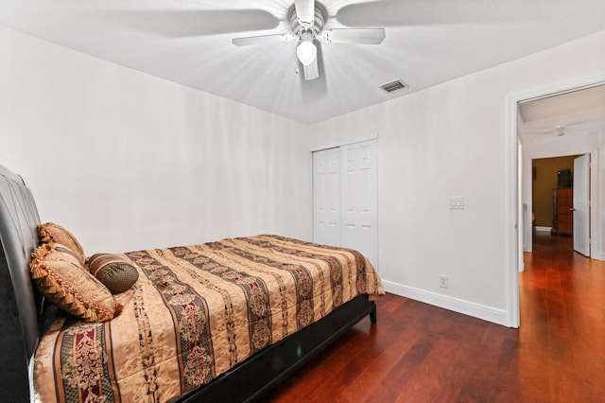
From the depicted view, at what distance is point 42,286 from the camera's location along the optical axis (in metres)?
0.95

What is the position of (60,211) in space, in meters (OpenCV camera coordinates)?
(-2.12, 0.09, 2.16)

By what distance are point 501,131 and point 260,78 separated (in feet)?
8.22

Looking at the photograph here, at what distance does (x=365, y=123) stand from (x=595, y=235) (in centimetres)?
468

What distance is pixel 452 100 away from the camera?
2.72 meters

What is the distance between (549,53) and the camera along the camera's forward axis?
2.16m

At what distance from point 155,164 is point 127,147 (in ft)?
0.97

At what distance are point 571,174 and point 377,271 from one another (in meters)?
7.38

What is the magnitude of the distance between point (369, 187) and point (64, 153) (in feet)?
10.9

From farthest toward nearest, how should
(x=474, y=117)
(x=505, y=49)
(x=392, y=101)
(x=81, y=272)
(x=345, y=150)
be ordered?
(x=345, y=150) > (x=392, y=101) > (x=474, y=117) > (x=505, y=49) > (x=81, y=272)

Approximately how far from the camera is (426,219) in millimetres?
2920

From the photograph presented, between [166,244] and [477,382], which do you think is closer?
[477,382]

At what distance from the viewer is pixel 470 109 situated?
2596 mm

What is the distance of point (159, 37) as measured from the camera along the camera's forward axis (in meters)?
2.03

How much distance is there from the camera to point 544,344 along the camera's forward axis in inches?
78.3

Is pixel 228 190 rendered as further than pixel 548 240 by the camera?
No

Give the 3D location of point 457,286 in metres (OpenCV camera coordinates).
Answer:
(1.67, 0.92, 2.67)

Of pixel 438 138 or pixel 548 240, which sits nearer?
pixel 438 138

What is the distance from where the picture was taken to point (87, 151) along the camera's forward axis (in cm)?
230

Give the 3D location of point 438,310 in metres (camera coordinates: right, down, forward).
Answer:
(1.47, 1.19, 2.68)

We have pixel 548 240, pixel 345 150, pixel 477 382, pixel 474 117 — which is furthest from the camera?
pixel 548 240

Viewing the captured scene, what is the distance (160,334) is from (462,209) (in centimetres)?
286

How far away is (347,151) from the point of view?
3779mm
